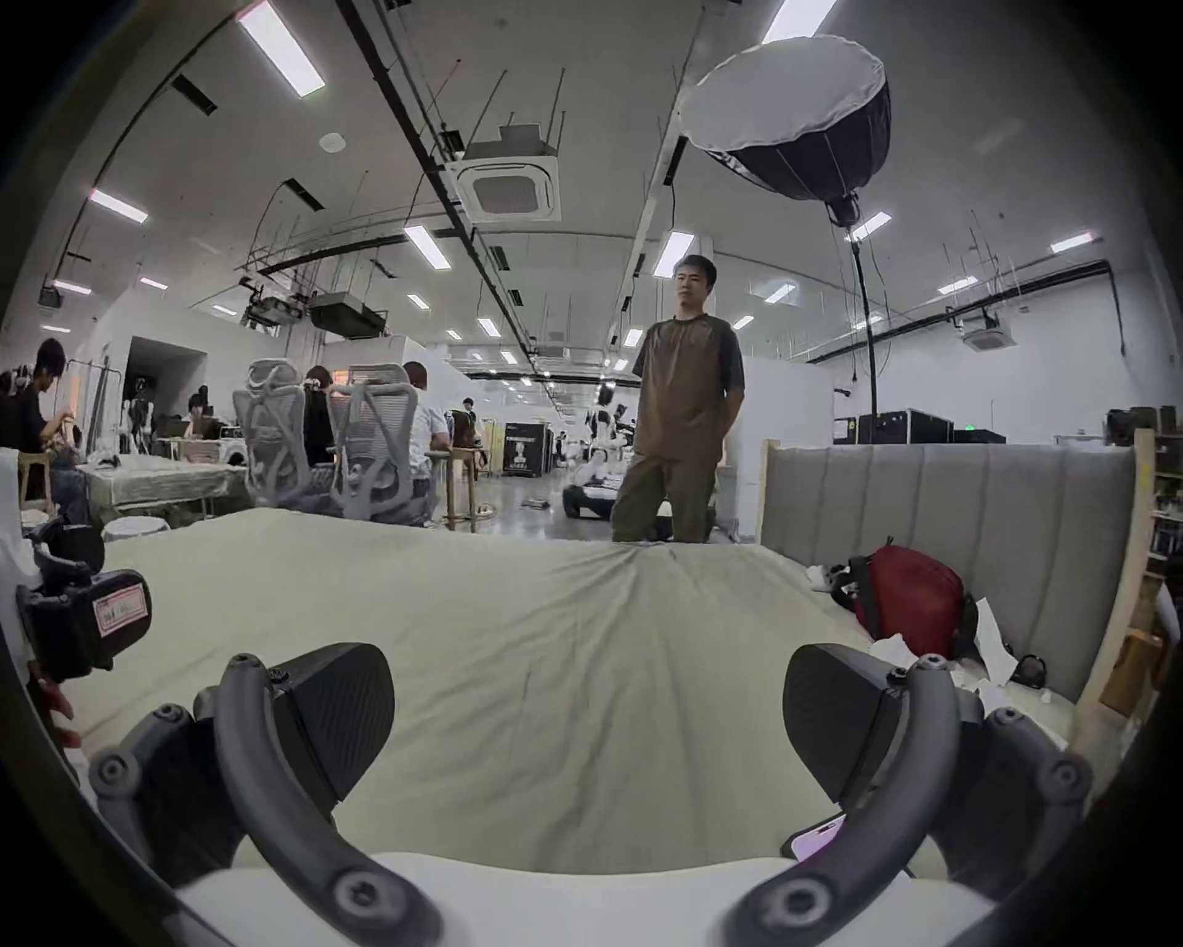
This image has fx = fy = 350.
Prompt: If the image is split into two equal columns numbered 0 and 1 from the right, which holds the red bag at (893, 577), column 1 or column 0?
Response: column 0

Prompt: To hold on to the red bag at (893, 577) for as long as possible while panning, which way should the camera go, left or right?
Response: right

